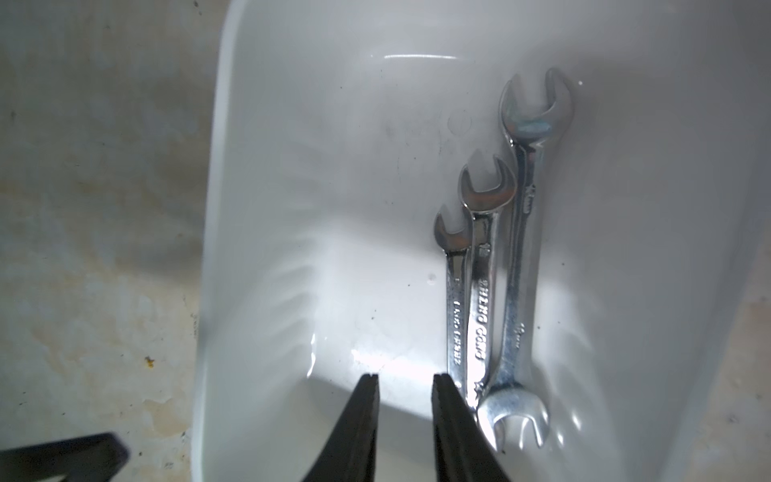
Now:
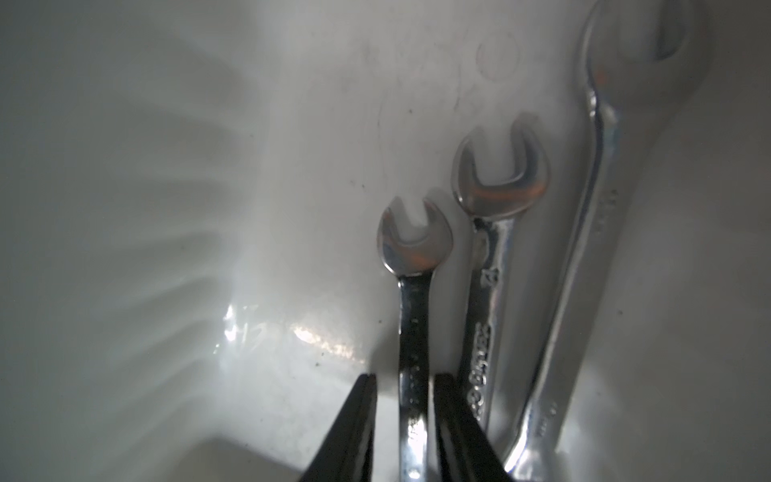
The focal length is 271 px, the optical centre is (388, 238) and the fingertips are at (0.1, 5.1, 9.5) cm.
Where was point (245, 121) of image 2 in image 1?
[329, 177]
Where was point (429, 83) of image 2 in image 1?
[423, 142]
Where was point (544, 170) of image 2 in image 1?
[511, 180]
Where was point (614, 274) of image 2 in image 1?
[547, 236]
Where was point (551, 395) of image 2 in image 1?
[519, 319]
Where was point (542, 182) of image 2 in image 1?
[512, 187]
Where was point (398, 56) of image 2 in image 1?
[405, 130]
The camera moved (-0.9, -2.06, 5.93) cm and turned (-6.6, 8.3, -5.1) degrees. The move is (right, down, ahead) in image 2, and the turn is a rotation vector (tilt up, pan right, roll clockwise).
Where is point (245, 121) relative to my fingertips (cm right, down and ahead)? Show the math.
In image 1: (329, 177)
Lens distortion: small
Corrected for the turn = (329, 177) rotated by (6.6, -8.3, 5.1) degrees = (291, 132)
Disparity in x = 291 - 245 = 46 px
Pixels from centre = 291 - 388 = -97 px
Depth = (focal length × move right - pixels from centre × move ahead) / disparity = (271 × (-0.9) - (-97) × 5.93) / 46 = (-243.9 - (-575.21)) / 46 = 331.31 / 46 = 7.2 cm
Right of the camera ≈ -3.8 cm
Down from the camera ≈ -2.9 cm
Offset = (right, down, depth) - fingertips = (-3.8, -2.9, 7.2) - (0.1, 5.1, 9.5) = (-3.9, -8.0, -2.3) cm
Is that point where the fingertips would close? no
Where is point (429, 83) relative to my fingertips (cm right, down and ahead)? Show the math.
In image 1: (423, 142)
Lens distortion: small
Corrected for the turn = (423, 142) rotated by (6.6, -8.3, 5.1) degrees = (394, 108)
Disparity in x = 394 - 429 = -35 px
Pixels from centre = 394 - 388 = 6 px
Depth = (focal length × move right - pixels from centre × move ahead) / disparity = (271 × (-0.9) - 6 × 5.93) / (-35) = (-243.9 - 35.58) / (-35) = -279.48 / (-35) = 8.0 cm
Right of the camera ≈ 1.2 cm
Down from the camera ≈ -4.3 cm
Offset = (right, down, depth) - fingertips = (1.2, -4.3, 8.0) - (0.1, 5.1, 9.5) = (1.1, -9.4, -1.5) cm
Is that point where the fingertips would close? no
